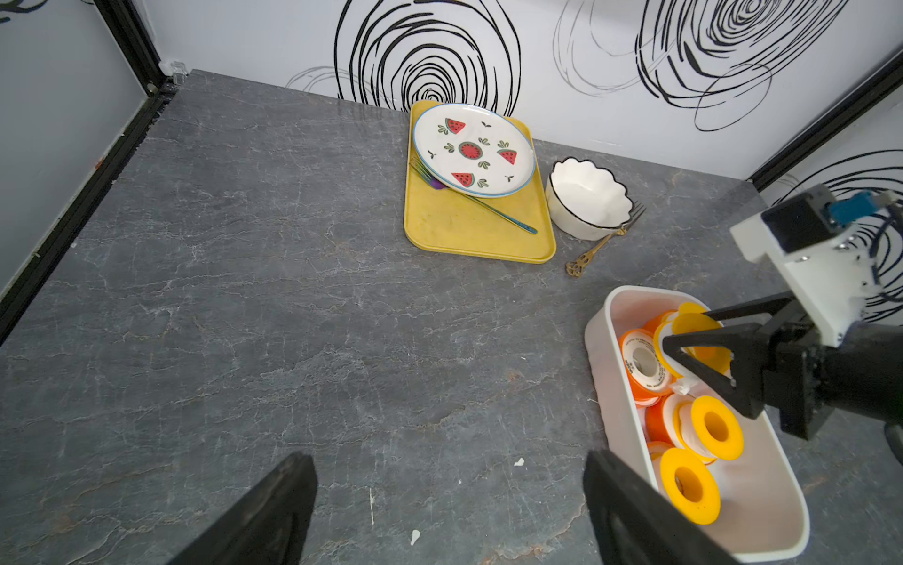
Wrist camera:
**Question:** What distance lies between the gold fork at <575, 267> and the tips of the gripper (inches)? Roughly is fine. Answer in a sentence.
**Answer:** The distance from the fingertips to the gold fork at <575, 267> is 16 in.

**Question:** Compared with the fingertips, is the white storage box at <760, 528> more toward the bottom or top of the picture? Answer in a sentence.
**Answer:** The white storage box at <760, 528> is nearer the bottom of the picture than the fingertips.

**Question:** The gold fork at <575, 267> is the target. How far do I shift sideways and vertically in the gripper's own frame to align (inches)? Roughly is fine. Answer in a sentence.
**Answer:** The in-plane displacement from the gripper axis to the gold fork at <575, 267> amounts to 7 in to the right and 4 in down.

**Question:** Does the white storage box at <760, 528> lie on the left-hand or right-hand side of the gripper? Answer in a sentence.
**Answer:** In this image, the white storage box at <760, 528> sits on the gripper's right.

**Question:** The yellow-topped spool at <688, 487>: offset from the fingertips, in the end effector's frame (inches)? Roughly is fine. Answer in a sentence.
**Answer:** The hand-frame displacement from the fingertips to the yellow-topped spool at <688, 487> is 9 in to the right, 8 in down and 5 in forward.

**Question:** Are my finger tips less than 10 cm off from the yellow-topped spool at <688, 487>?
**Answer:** no

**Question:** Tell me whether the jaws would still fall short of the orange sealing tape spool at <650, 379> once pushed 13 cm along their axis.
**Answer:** yes

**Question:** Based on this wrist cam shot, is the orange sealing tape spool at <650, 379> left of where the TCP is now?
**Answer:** no

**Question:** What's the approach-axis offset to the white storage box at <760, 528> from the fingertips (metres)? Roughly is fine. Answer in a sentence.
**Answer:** Looking down the gripper's axis, the fingertips are behind the white storage box at <760, 528> by 0.11 m.

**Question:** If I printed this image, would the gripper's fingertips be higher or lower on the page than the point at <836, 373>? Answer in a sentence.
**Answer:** The gripper's fingertips are lower in the image.

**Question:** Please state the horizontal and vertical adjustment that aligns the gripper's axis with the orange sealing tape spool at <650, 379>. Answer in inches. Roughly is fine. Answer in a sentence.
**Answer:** To center the orange sealing tape spool at <650, 379> on the tool axis, the gripper moves 9 in to the right and 6 in down.

